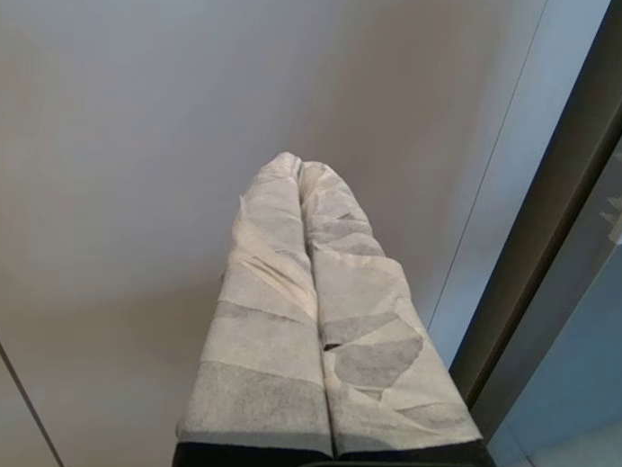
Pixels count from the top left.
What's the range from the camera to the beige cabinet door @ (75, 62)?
33.1 cm.

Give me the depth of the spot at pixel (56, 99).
34.2 cm.

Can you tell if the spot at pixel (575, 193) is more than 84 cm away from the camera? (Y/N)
N.

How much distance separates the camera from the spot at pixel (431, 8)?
41.2 cm.

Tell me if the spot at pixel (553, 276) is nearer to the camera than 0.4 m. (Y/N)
N.

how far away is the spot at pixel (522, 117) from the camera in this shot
54.2 cm.

